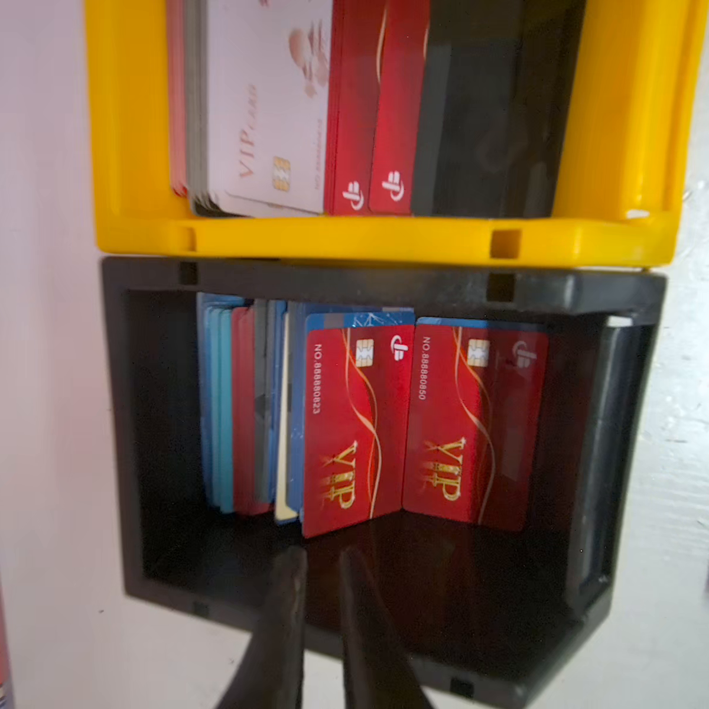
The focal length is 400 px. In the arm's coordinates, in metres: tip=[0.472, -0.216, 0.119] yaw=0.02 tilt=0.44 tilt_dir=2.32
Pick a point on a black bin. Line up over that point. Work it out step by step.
Black bin: at (364, 283)
Spot straight below the gripper: (380, 441)
Offset right in the image ≈ 0.005 m (measured in the arm's xy plane; from this camera angle, the point appears left of the landing spot)
Offset up in the image ≈ 0.065 m
Image right, in the arm's axes = (cos(yaw), sin(yaw)) = (cos(0.02), sin(0.02)) = (1.000, 0.020)
Image up, in the arm's axes = (-sin(yaw), cos(yaw)) = (-0.020, 1.000)
Move = offset right · image right + offset up · image up = 0.005 · (1.000, 0.020) + 0.065 · (-0.020, 1.000) = (0.004, 0.065) m
New position = tip + move = (0.472, -0.216) + (0.004, 0.065) = (0.476, -0.151) m
Distance to move = √(0.004² + 0.065²) = 0.065 m
Already lined up (within 0.02 m)? 0.065 ≥ 0.02, so no
